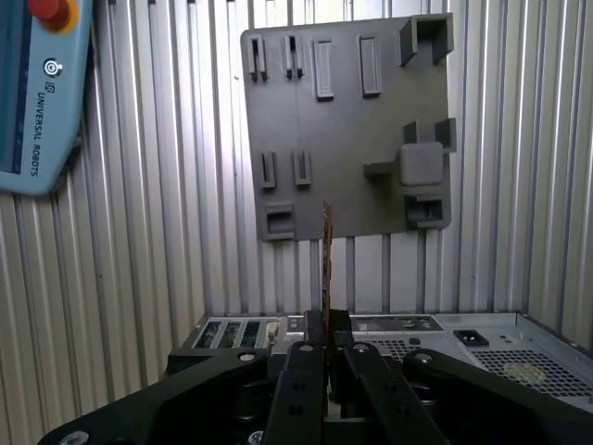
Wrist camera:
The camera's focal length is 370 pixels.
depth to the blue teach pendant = 0.340 metres
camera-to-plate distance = 0.375 metres
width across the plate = 0.200 metres
